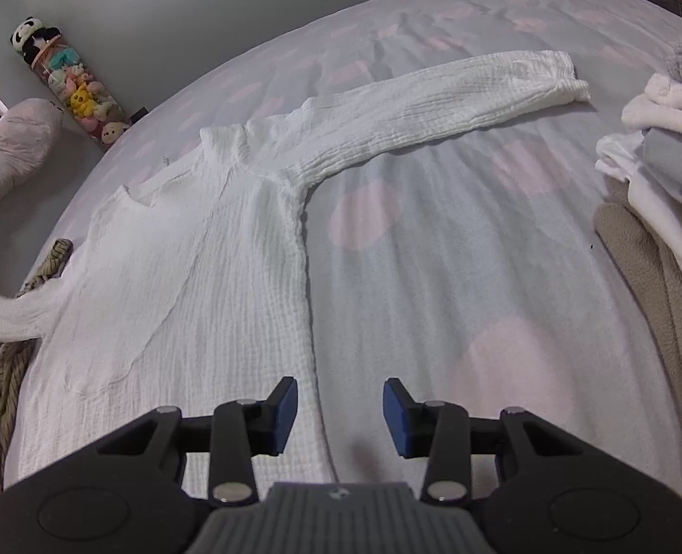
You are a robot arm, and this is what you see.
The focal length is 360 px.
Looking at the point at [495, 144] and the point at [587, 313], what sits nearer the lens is the point at [587, 313].
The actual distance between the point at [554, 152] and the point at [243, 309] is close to 11.4 inches.
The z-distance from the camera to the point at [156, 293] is 13.8 inches.
